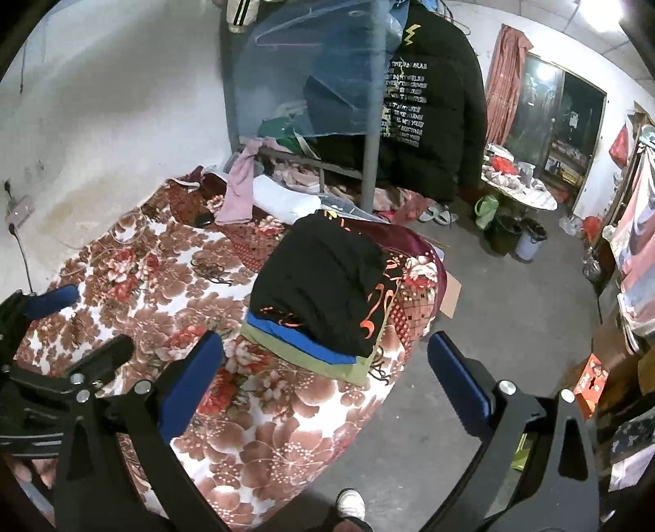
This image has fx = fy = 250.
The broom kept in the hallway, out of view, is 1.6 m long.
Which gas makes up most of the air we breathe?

Nitrogen

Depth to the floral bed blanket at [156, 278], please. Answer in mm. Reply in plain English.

The distance between the lens and the floral bed blanket at [156, 278] is 686 mm.

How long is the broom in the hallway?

1.6 m

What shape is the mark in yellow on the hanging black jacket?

It is a zigzag shape like a lightning bolt.

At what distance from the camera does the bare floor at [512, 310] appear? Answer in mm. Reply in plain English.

The estimated depth of the bare floor at [512, 310] from the camera is 1201 mm.

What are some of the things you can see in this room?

There is a bed with a floral cover, folded clothes, a hanging black jacket, a small table, buckets, a curtain and a glass-fronted cabinet or door.

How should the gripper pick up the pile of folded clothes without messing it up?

Slide a jaw under the bottom layer, close gently, and lift the whole stack slowly while keeping it level.

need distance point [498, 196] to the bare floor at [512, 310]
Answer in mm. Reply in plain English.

Point [498, 196] and the bare floor at [512, 310] sit about 925 mm from each other.

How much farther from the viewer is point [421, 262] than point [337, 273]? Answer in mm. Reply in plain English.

In this image, point [421, 262] is behind point [337, 273] by roughly 192 mm.

